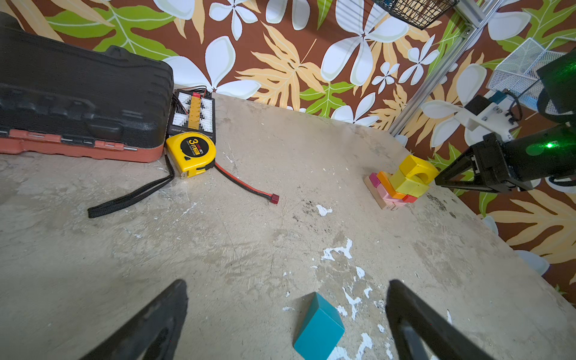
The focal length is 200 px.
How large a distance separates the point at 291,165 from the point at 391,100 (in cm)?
58.3

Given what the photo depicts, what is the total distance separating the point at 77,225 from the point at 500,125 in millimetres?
546

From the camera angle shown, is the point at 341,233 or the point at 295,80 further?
the point at 295,80

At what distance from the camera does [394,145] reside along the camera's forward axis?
719 mm

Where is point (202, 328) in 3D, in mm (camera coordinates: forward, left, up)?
(169, 71, -118)

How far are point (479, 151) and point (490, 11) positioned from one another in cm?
63.0

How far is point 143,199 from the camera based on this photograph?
224mm

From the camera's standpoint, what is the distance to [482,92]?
0.632 meters

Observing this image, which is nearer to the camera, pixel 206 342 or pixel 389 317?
pixel 389 317

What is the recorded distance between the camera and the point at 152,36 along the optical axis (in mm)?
392

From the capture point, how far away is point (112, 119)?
0.691 feet

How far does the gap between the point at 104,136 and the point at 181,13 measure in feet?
1.002

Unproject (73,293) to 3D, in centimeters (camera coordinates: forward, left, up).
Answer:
(15.3, 16.2, -8.2)

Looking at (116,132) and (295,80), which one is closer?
(116,132)

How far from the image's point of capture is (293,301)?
213 millimetres

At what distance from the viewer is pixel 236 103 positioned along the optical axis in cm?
46.7

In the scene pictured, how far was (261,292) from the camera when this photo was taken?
0.677ft

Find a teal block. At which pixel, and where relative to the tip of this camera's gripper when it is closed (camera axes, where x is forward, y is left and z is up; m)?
(319, 327), offset (0.091, -0.031, -0.078)
